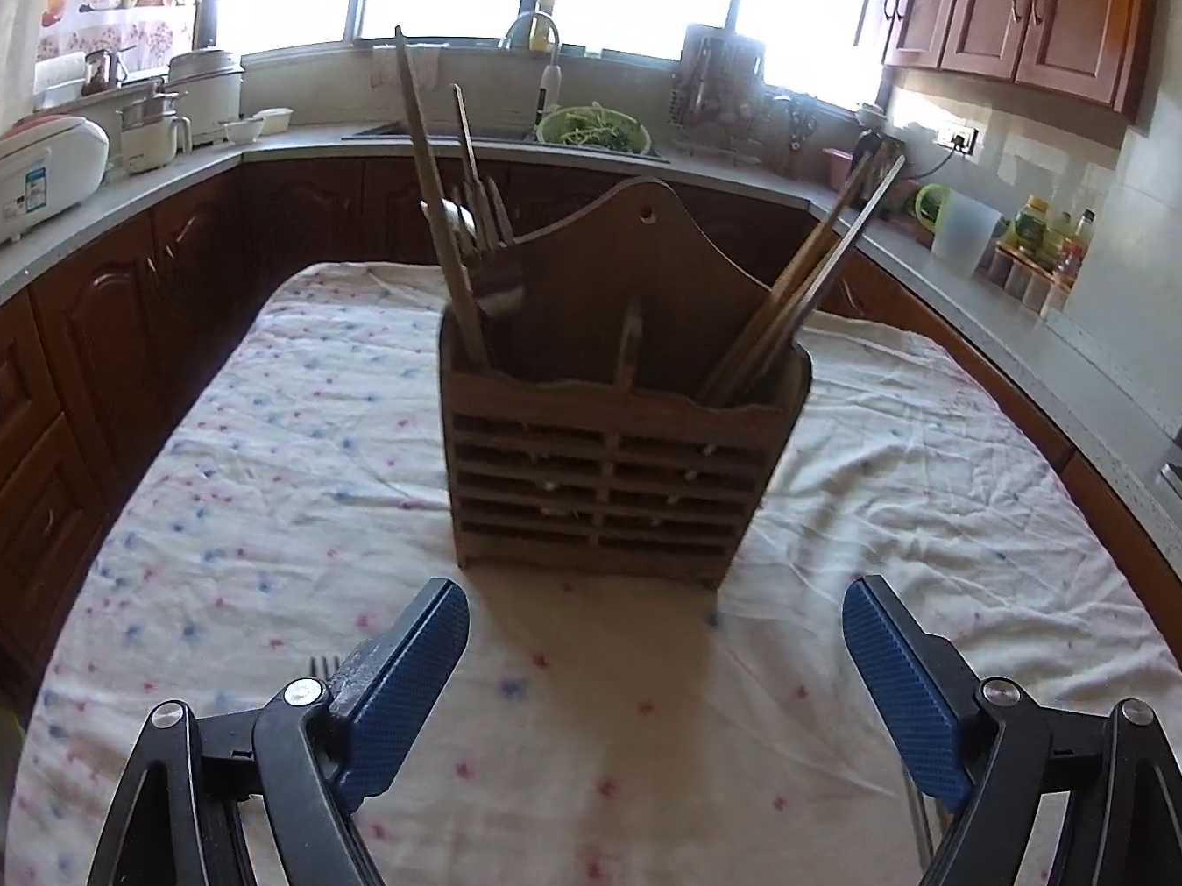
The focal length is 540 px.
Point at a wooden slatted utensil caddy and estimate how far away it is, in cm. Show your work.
Pixel: (581, 451)
Opposite edges: (440, 362), (807, 393)
Span in pixels = sqrt((807 - 440)^2 + (393 - 362)^2) = 368 px
True span: about 14.4 cm
Depth = focal length * true span / span in pixels = 540 * 14.4 / 368 = 21.1 cm
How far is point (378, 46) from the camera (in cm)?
121.2
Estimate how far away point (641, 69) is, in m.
1.403
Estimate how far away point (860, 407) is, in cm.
48.0
